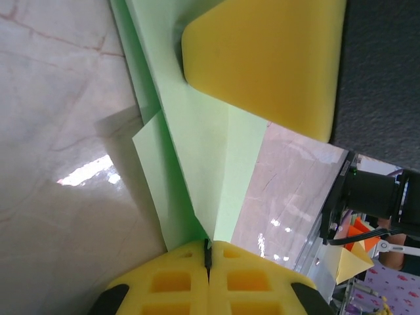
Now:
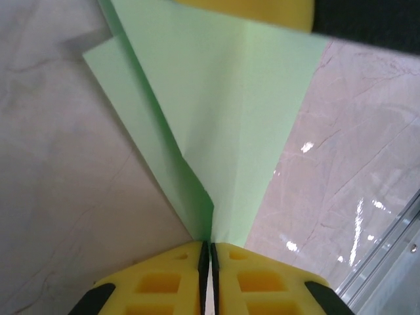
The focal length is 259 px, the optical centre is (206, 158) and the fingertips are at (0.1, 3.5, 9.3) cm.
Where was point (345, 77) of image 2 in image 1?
[280, 133]
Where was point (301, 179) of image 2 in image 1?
[253, 217]
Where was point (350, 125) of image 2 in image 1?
[282, 169]
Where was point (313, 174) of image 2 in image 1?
[260, 211]
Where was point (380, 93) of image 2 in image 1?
[298, 143]
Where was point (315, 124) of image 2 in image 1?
[262, 171]
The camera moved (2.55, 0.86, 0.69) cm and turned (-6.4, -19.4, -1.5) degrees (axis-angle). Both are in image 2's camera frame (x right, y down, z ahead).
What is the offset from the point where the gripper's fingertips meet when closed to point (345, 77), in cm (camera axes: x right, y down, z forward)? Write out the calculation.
Same point in image 1: (280, 133)
Lens distortion: small
Corrected for the turn = (280, 133) rotated by (6.4, 19.4, 1.5) degrees = (394, 99)
Parallax in x = 394 − 345 = 49 px
Pixels from centre = 394 − 206 = 188 px
Depth = (focal length × move right − pixels from centre × move ahead) ÷ parallax = (259 × 2.55 − 188 × 0.69) ÷ 49 = (660.45 − 129.72) ÷ 49 = 530.73 ÷ 49 = 10.8 cm
Right of the camera = (x − centre x) × depth ÷ focal length = (345 − 206) × 10.8 ÷ 259 = 5.8 cm
Down from the camera = (y − centre y) × depth ÷ focal length = (77 − 158) × 10.8 ÷ 259 = -3.4 cm
Offset = (right, down, depth) − fingertips = (5.8, -3.4, 10.8) − (0.1, 3.5, 9.3) = (5.7, -6.9, 1.5) cm
Between the fingers? no
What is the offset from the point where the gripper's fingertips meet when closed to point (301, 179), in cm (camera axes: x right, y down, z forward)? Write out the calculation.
Same point in image 1: (253, 217)
Lens distortion: small
Corrected for the turn = (253, 217) rotated by (6.4, 19.4, 1.5) degrees = (350, 195)
Parallax in x = 350 − 301 = 49 px
Pixels from centre = 350 − 206 = 144 px
Depth = (focal length × move right − pixels from centre × move ahead) ÷ parallax = (259 × 2.55 − 144 × 0.69) ÷ 49 = (660.45 − 99.36) ÷ 49 = 561.09 ÷ 49 = 11.5 cm
Right of the camera = (x − centre x) × depth ÷ focal length = (301 − 206) × 11.5 ÷ 259 = 4.2 cm
Down from the camera = (y − centre y) × depth ÷ focal length = (179 − 158) × 11.5 ÷ 259 = 0.9 cm
Offset = (right, down, depth) − fingertips = (4.2, 0.9, 11.5) − (0.1, 3.5, 9.3) = (4.1, -2.6, 2.2) cm
Between the fingers? no
